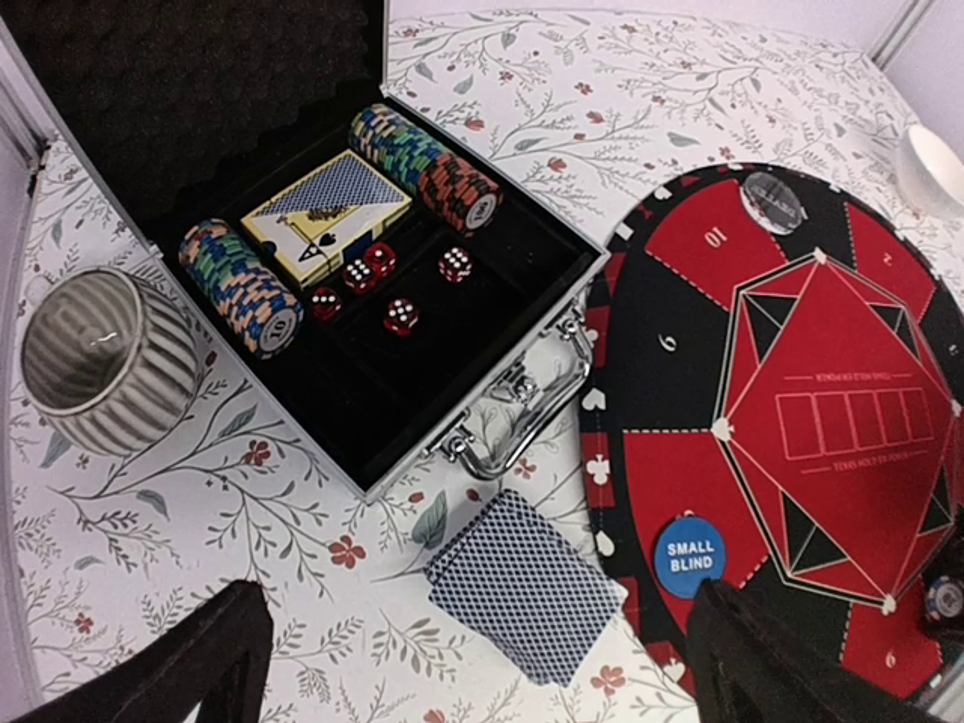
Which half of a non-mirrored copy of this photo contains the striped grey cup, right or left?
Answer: left
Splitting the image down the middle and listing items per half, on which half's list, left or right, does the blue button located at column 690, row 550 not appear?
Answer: left
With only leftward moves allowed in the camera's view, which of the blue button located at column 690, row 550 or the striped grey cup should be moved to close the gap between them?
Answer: the blue button
